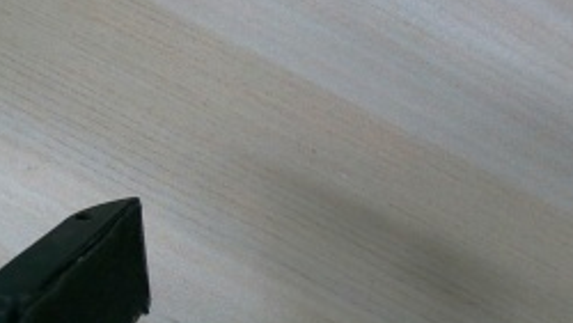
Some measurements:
Please tell me the depth of point (90,198) as seen from the camera. Measure in inches. Leave out the unit. 5.7
How far is point (113,21) from where the picture was taken in inches? Leave out the unit. 5.8
Give the depth of point (370,276) relative to the camera. Measure in inches. Leave out the unit. 5.2
